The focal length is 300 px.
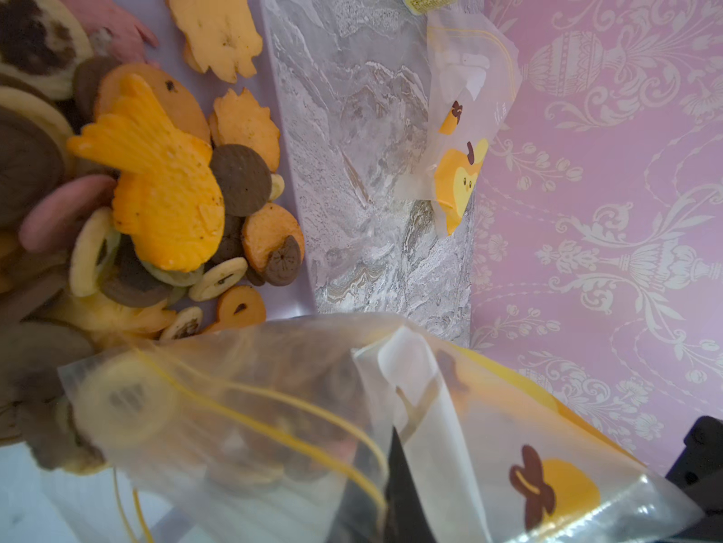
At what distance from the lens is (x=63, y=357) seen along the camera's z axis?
0.113m

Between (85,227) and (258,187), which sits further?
(258,187)

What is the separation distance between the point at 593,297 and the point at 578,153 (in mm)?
231

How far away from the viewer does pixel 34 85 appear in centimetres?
10.1

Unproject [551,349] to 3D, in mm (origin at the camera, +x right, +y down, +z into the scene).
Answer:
(376, 143, 578)

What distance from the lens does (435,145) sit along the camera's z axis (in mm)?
286

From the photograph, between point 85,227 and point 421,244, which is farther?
point 421,244

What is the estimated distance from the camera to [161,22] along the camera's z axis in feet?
0.447

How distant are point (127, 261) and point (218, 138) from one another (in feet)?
0.209

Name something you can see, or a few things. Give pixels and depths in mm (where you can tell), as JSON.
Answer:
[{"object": "bag", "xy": [466, 446]}, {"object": "cookies", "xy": [161, 188], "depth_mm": 107}]

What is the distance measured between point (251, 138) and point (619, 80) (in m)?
0.530

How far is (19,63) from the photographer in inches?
3.85

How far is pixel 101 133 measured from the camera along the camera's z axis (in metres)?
0.090

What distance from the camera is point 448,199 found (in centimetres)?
29.8

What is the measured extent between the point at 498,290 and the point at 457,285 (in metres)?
0.164

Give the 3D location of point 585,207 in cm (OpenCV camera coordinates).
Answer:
(37.0, -10.0, 47.8)

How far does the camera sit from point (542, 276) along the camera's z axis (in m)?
0.548
